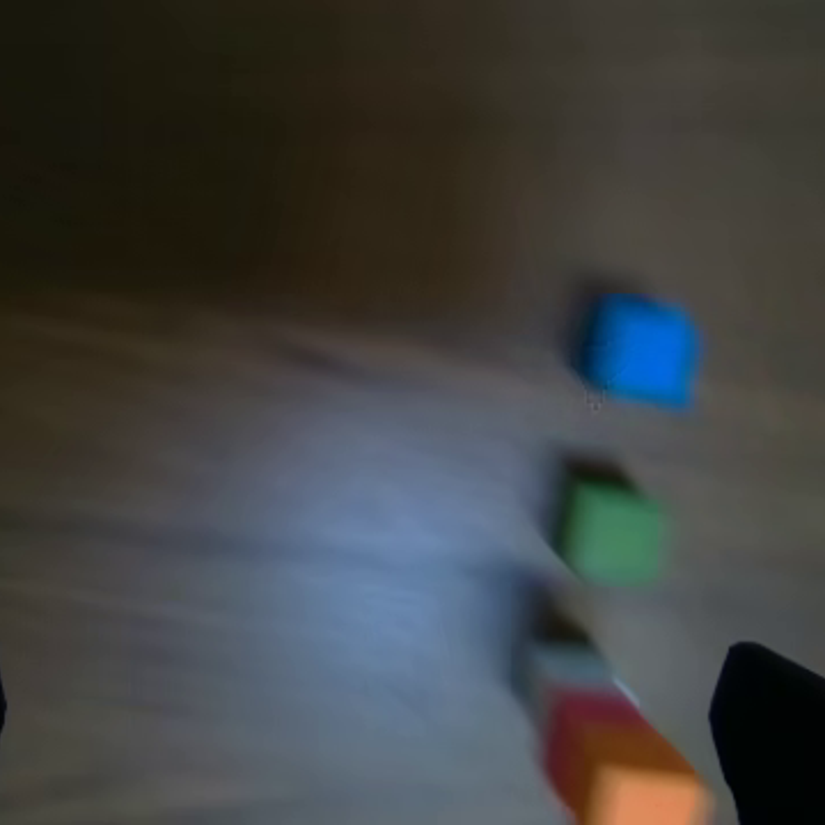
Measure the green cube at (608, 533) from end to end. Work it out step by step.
Physical span ≈ 3.1 cm
Endpoints: (563, 526), (663, 542)
Apparent span = √((663 − 563)² + (542 − 526)²) = 101 px
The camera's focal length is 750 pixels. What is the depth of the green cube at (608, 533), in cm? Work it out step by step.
Distance = focal length × physical span / apparent span = 750 × 3.1 / 101 = 23.0 cm
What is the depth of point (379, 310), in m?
0.244
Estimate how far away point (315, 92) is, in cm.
23.7
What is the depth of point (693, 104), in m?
0.240
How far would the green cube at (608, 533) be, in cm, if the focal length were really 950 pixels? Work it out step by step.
Distance = focal length × physical span / apparent span = 950 × 3.1 / 101 = 29.2 cm
